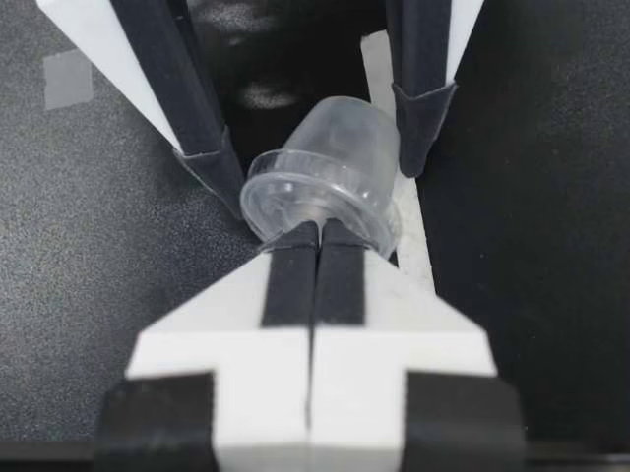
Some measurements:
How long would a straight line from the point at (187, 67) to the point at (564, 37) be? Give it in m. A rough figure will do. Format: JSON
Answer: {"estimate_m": 0.12}
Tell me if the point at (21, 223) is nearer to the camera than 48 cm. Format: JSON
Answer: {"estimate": true}
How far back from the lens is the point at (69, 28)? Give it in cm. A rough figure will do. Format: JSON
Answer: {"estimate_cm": 12}
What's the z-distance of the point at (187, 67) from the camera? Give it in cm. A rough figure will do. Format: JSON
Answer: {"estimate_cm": 13}
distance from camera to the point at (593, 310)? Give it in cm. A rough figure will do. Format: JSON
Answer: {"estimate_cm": 18}
